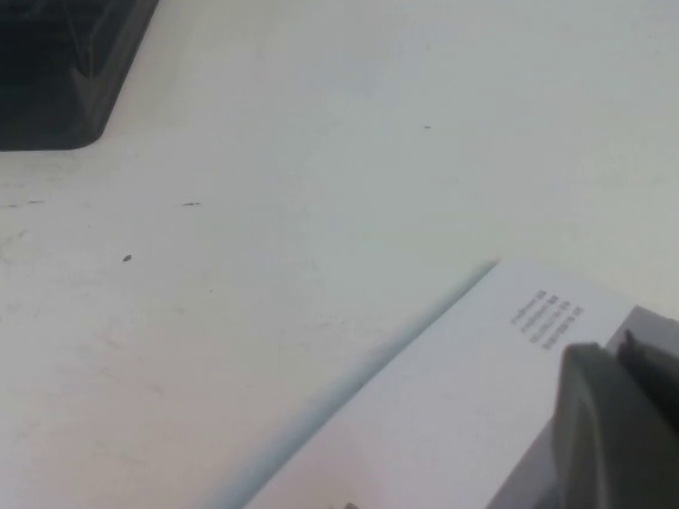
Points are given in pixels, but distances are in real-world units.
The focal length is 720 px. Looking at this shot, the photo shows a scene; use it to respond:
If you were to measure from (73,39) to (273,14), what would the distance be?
18.2 cm

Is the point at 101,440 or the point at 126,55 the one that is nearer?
the point at 101,440

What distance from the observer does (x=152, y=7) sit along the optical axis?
53.1 cm

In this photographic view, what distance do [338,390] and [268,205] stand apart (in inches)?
4.87

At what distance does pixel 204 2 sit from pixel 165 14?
0.034 m

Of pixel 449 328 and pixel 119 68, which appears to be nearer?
pixel 449 328

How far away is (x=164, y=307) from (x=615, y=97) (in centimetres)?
29.7

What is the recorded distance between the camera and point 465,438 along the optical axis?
0.251 m

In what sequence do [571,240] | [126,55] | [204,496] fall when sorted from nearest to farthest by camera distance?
[204,496] → [571,240] → [126,55]

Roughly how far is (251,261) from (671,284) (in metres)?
0.185

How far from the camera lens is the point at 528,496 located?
0.768 feet

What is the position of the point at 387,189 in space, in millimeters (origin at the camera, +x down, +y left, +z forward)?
(-34, -25, 370)

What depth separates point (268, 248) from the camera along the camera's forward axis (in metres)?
0.337

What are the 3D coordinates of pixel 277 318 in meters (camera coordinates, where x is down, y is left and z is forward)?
(0.027, 0.026, 0.302)

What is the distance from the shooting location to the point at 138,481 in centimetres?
24.5

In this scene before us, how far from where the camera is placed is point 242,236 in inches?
13.54

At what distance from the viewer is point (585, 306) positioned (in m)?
0.300

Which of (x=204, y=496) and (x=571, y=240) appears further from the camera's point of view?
(x=571, y=240)

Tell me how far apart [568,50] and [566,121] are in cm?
9.3

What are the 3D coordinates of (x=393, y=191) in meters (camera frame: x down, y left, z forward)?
(-0.032, -0.028, 0.369)

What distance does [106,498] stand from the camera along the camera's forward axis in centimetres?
24.1

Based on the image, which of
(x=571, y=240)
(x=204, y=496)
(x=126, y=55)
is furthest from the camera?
(x=126, y=55)

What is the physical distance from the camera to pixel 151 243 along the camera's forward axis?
34.2 centimetres
